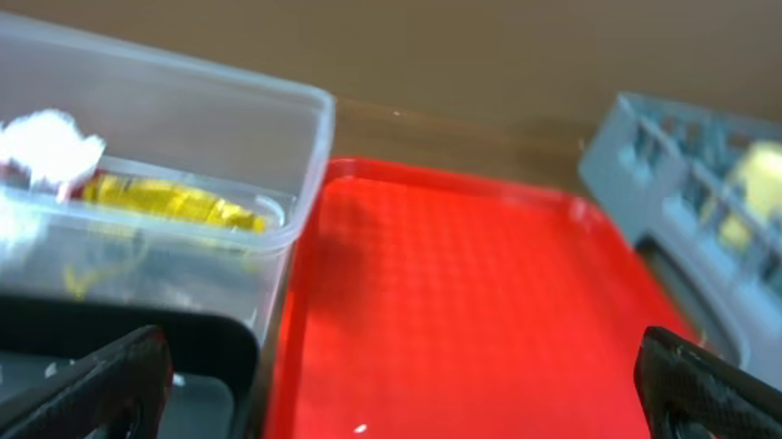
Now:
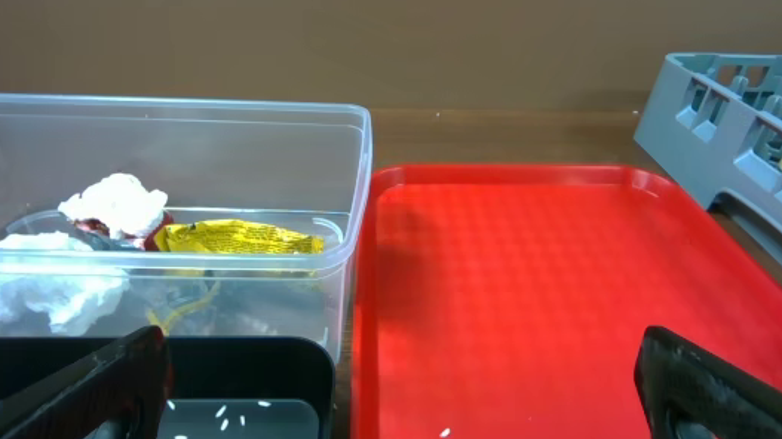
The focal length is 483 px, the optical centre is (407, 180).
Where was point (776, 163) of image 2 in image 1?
[699, 212]
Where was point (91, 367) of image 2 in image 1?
on the gripper
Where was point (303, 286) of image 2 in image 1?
[237, 264]
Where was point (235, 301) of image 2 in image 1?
[160, 268]
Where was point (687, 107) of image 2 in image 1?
[629, 147]
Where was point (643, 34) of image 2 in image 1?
[600, 73]
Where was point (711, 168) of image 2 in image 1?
[642, 208]
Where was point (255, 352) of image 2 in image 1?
[178, 325]
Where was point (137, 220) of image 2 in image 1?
[66, 167]
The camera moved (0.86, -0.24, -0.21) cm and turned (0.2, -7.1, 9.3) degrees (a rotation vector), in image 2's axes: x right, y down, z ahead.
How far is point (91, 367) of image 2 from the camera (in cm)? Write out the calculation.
Match in image 1: it moves with the camera, so can't triangulate
Depth ~ 7.4 cm
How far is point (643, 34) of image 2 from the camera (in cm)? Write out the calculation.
Match in image 1: (600, 73)
Lens distortion: small
With the camera's turn undone = (600, 73) rotated by (-0.2, 7.1, -9.3) degrees = (651, 32)
Shift in x = 651 - 643 = 8 px, too small to triangulate
Depth ~ 59.2 cm
